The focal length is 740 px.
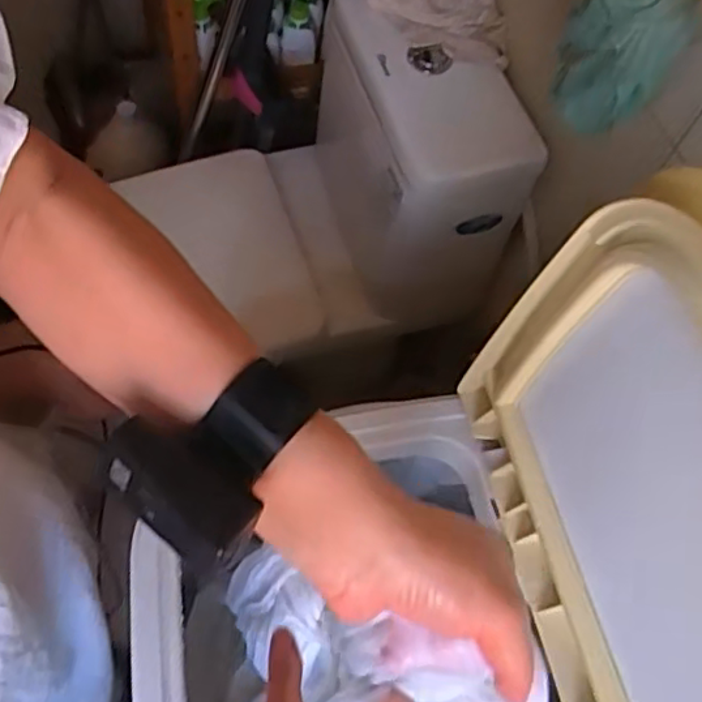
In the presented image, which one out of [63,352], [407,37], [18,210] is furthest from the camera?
[407,37]

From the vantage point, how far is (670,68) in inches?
22.38

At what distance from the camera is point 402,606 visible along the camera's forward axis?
334 mm

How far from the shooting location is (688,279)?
1.212 ft

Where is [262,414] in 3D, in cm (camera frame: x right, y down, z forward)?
(-3.9, 2.6, 32.5)

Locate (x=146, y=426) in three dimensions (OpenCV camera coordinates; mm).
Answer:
(-89, 32, 320)

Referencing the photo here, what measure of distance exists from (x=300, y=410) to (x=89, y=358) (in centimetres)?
10.3

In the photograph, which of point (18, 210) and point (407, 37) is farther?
point (407, 37)

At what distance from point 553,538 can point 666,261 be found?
0.250 m

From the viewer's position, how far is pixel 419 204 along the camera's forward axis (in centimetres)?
88.5

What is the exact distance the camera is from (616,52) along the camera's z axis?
0.523m

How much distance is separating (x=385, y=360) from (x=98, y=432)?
50.0 centimetres

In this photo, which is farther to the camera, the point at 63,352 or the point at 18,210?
the point at 63,352

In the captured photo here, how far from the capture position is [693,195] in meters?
0.342

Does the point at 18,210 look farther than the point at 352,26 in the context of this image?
No

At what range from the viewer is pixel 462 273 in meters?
1.026

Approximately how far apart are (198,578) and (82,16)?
3.793 ft

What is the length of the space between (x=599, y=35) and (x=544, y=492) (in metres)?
0.337

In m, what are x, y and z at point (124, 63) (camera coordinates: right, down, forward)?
(-0.505, -0.644, 1.572)

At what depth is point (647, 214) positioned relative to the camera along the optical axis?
38.0cm

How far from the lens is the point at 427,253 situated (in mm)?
973

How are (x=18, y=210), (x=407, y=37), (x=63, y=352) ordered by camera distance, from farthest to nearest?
1. (x=407, y=37)
2. (x=63, y=352)
3. (x=18, y=210)

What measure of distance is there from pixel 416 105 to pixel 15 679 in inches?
27.94
